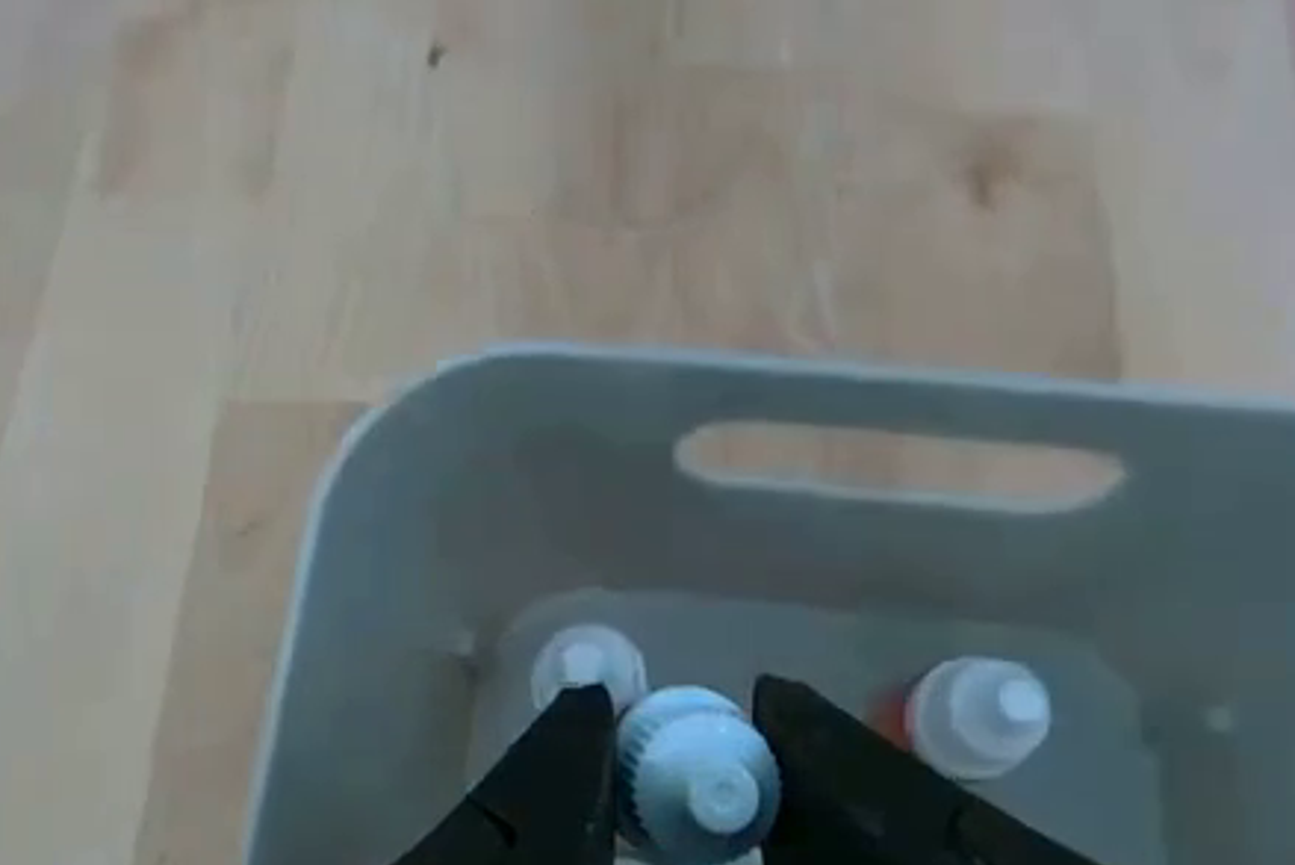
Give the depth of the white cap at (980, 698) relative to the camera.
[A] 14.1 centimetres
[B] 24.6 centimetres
A
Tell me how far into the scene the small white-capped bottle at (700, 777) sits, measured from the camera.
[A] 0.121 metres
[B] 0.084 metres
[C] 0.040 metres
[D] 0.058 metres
B
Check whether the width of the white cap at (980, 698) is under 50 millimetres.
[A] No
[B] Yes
B
